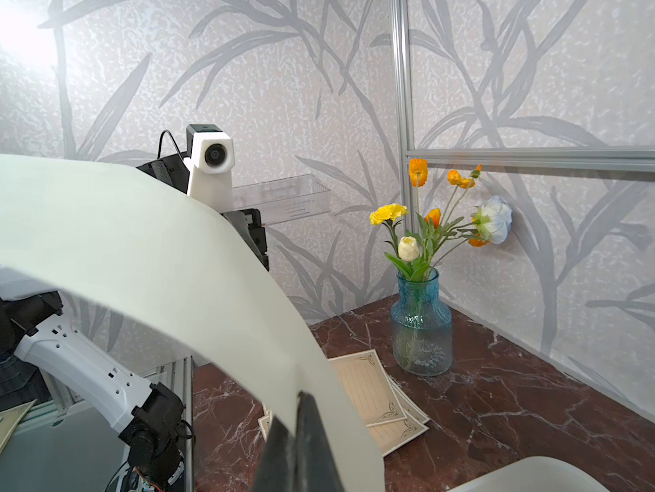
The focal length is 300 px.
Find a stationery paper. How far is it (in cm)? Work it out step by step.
Pixel: (362, 375)
Edge pixels: (351, 354), (385, 423)
Size in the image = sqrt((385 - 351)**2 + (423 - 354)**2) = 77 px
True size ~ 16.9 cm
Depth = focal length * true size / size in the image = 300 * 16.9 / 77 = 65.8 cm
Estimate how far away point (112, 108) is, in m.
0.667
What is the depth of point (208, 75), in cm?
71.1
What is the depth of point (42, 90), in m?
0.622
